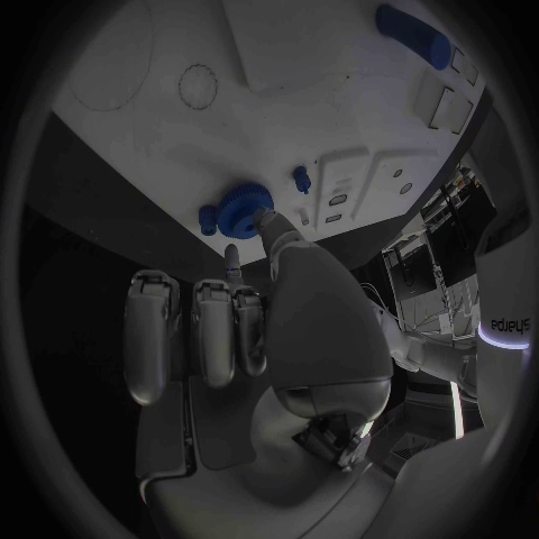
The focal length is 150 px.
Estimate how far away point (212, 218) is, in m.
0.146
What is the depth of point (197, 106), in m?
0.068
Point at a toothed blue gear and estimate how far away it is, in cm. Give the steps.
Position in the image: (236, 210)
Edges: (226, 235), (259, 185)
Apparent size = √((259 - 226)² + (235 - 185)²) = 60 px
True size ≈ 5.5 cm
Distance = focal length × true size / apparent size = 150 × 5.5 / 60 = 13.8 cm
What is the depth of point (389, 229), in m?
0.295
